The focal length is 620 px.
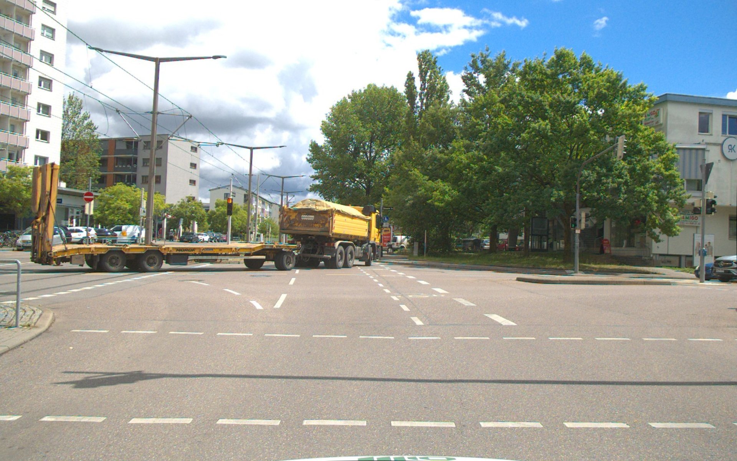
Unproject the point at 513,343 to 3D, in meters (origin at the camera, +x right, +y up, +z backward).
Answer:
(1.92, -1.54, -8.60)

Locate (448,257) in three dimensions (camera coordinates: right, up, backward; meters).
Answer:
(5.18, -2.05, -43.46)

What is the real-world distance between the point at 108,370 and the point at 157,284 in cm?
1174

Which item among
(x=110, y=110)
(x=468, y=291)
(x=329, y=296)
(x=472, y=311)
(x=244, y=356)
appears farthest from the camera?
(x=110, y=110)

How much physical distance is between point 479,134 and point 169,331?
39370 mm

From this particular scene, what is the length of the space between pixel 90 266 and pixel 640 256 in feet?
108

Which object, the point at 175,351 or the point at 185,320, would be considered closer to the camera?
the point at 175,351

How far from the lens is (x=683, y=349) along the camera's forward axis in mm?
8303

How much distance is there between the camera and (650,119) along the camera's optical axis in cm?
4169

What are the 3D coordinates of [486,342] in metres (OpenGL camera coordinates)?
(1.57, -1.54, -8.71)

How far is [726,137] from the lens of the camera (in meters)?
40.9

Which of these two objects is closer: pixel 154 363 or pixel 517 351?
pixel 154 363

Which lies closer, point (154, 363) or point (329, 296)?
point (154, 363)

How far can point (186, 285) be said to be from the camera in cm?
1738

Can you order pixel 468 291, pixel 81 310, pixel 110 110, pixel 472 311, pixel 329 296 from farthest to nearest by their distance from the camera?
pixel 110 110, pixel 468 291, pixel 329 296, pixel 472 311, pixel 81 310

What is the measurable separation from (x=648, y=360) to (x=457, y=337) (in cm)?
260

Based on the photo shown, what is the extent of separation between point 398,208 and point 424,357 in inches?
1599

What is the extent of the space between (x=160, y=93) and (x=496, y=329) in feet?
84.7

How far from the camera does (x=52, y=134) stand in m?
69.4

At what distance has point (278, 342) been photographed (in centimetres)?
846

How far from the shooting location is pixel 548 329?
9862 millimetres

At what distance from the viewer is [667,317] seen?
11.5 m

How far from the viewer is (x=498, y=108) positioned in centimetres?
3838
